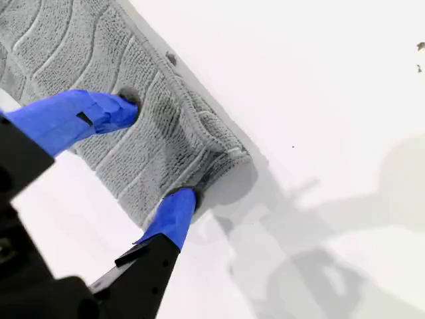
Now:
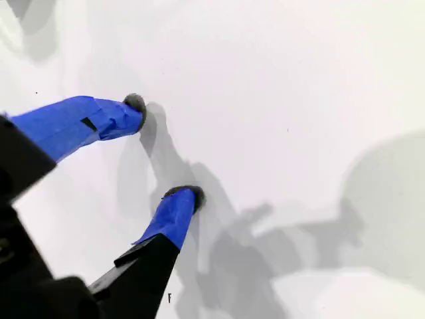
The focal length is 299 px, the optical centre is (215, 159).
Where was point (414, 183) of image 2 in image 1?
out of view
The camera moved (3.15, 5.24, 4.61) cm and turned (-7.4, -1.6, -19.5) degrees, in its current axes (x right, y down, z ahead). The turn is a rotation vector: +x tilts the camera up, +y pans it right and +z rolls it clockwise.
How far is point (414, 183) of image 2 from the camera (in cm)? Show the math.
Same point in image 1: out of view, so can't triangulate
Depth by eye: about 9.9 cm
